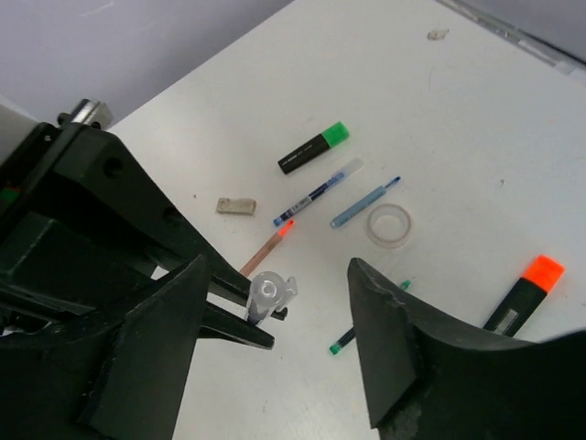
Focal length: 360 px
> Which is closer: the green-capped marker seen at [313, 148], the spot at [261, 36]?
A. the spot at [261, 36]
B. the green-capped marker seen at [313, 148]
B
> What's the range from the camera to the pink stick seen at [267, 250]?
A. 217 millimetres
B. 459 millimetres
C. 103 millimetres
B
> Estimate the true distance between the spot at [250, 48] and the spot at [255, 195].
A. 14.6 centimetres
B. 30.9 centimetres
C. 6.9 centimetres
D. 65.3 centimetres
B
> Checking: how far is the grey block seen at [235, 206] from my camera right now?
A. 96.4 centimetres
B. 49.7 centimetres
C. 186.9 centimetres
B
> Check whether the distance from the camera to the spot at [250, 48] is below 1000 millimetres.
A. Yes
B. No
A
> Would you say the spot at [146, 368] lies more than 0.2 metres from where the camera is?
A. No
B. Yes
A
